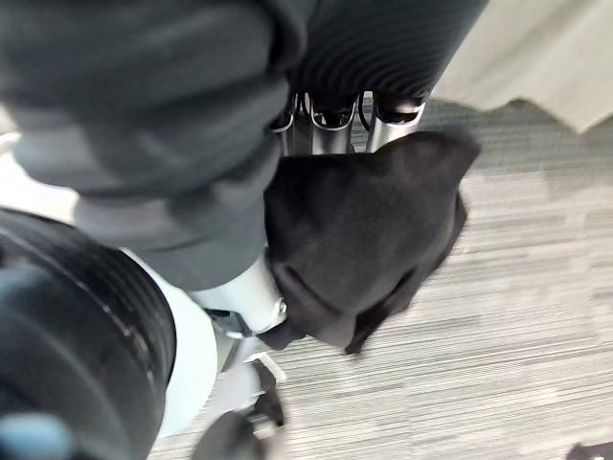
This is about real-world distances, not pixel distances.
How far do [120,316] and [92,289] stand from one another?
0.048 feet

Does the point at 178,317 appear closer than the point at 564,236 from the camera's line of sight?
Yes

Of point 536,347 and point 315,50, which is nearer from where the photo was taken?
point 315,50

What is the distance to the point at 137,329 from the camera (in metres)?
0.12

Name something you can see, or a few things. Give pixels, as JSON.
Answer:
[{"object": "black cloth", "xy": [364, 241]}]

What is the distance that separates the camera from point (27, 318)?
9.2cm

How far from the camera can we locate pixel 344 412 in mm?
845

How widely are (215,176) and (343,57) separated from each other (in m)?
0.04

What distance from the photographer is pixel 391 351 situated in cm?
82.9

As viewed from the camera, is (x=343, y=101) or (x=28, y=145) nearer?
(x=28, y=145)

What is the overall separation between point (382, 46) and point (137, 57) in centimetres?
5.2

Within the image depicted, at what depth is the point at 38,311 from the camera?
0.10m

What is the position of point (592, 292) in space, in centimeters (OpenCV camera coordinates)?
(85.3, 14.9, 82.9)

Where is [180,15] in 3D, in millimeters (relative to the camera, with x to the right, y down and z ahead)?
(-15, -29, 37)

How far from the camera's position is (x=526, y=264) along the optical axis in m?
0.82

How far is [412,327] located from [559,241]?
0.48 meters

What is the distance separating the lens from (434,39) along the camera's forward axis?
0.06 metres

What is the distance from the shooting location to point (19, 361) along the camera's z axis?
0.09 meters
